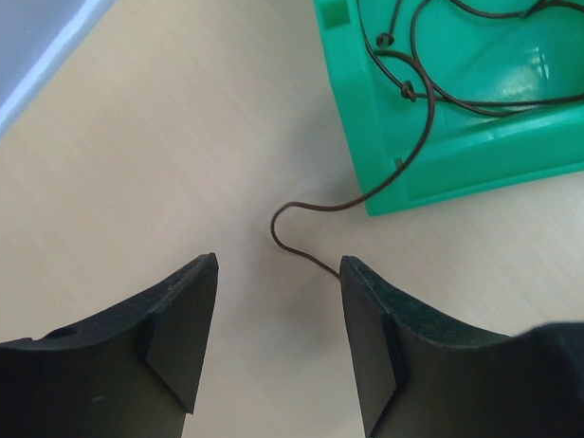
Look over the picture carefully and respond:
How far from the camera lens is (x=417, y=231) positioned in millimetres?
170

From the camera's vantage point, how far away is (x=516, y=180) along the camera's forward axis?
0.428 feet

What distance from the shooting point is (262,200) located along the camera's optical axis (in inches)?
7.24

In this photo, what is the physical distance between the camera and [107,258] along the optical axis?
0.205 metres

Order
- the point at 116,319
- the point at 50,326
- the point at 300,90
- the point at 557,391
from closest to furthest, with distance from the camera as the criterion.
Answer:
the point at 557,391
the point at 116,319
the point at 300,90
the point at 50,326

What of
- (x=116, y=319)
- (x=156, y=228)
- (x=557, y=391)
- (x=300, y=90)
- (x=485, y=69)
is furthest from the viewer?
(x=156, y=228)

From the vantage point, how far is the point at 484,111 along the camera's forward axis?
15.5cm

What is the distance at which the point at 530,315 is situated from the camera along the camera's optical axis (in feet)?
0.534

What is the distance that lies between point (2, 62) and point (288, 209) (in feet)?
0.553

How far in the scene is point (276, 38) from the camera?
6.90 inches

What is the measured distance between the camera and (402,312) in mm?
86

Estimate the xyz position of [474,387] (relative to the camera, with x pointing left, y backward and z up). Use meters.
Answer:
(-0.024, -0.048, -0.022)

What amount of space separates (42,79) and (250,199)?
5.42 inches

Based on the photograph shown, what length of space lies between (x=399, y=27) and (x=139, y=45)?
12.9 cm

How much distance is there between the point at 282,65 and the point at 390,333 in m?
0.140

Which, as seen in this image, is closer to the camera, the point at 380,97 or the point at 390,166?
the point at 390,166

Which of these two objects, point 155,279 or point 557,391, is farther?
point 155,279

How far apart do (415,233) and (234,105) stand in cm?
10.6

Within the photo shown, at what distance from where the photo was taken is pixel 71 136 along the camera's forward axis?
203 millimetres

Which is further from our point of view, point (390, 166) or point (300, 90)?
point (300, 90)

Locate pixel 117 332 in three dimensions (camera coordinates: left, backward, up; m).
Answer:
(0.035, -0.073, -0.022)

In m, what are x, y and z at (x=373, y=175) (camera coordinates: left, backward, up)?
(-0.027, -0.123, 0.014)

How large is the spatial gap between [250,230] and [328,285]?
47 mm
